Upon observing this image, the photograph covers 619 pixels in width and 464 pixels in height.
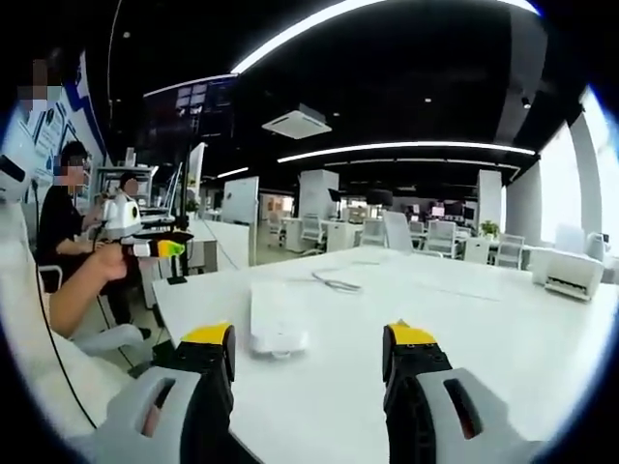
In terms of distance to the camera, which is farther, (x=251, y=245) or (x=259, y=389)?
(x=251, y=245)

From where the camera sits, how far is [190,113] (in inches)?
27.65

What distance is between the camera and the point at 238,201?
2.609 m

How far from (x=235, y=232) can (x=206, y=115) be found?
1.413 metres

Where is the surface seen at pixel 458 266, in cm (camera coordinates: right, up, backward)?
(70.0, -14.5, -75.6)

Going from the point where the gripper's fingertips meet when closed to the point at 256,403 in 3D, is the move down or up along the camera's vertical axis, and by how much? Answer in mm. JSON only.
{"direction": "down", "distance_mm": 107}

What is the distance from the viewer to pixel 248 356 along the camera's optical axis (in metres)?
0.216

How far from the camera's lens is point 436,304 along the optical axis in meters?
0.389

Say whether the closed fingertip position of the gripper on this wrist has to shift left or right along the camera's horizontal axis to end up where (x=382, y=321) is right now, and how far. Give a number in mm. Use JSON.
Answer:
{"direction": "right", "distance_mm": 123}

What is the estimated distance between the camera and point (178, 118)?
0.699 m

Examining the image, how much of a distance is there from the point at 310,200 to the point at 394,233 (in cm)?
408.4

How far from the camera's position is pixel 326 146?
182.12 inches

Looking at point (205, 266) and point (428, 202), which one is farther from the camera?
point (428, 202)

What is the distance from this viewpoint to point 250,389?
16.0cm

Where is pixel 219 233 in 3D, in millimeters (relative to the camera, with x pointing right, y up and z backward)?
(-884, 18, -1867)

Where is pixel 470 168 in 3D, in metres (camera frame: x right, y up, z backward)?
(4.575, 1.891, -4.195)

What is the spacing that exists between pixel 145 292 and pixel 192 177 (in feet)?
7.532

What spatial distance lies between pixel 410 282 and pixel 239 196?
2.481m

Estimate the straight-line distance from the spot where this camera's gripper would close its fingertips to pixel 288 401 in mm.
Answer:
114

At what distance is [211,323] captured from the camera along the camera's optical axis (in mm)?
278

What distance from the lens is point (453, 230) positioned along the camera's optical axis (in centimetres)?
243.8

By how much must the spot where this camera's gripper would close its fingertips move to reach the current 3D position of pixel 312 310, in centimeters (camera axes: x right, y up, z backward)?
(-0.4, -8.9, -24.4)

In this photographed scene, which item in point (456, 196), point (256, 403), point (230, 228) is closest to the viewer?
point (256, 403)

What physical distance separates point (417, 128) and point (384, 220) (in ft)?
10.164

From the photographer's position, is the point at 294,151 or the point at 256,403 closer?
the point at 256,403

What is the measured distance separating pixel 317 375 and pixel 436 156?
5.678 meters

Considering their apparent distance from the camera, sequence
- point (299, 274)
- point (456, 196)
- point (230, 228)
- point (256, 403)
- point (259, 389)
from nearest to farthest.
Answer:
1. point (256, 403)
2. point (259, 389)
3. point (299, 274)
4. point (230, 228)
5. point (456, 196)
